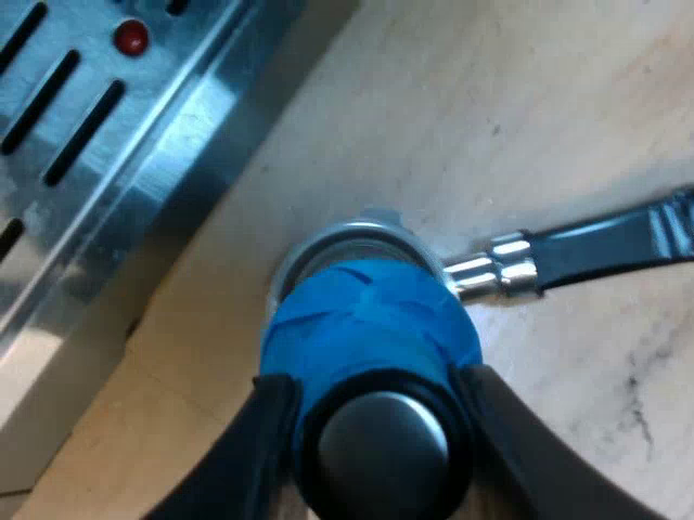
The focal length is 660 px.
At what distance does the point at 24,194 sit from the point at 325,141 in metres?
0.106

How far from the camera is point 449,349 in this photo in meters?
0.133

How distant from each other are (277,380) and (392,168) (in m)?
0.150

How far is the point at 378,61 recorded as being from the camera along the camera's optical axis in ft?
0.818

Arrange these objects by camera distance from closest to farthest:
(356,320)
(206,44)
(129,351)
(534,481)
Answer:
(534,481), (356,320), (206,44), (129,351)

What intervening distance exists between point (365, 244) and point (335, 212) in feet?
0.146

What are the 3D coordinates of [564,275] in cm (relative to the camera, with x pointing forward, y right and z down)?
(22.3, 7.0, 0.0)

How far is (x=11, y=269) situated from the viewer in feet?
0.610

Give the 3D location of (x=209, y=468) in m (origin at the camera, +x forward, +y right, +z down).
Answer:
(0.085, -0.019, 0.025)

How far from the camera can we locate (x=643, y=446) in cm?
24.6

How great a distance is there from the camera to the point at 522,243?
8.84 inches

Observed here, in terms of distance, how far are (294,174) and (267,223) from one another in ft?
0.069

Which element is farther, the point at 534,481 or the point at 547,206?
the point at 547,206

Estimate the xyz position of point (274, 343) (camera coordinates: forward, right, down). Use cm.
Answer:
(14.0, -1.7, 1.4)

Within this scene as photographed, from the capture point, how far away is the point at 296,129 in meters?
0.247

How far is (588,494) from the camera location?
76 millimetres

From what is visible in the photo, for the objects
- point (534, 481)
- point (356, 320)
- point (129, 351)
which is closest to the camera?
point (534, 481)

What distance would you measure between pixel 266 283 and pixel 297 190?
0.037m

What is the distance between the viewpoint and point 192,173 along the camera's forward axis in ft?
0.645

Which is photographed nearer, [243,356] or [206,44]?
[206,44]

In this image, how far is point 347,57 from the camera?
0.249 m

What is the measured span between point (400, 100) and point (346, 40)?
3.0 cm
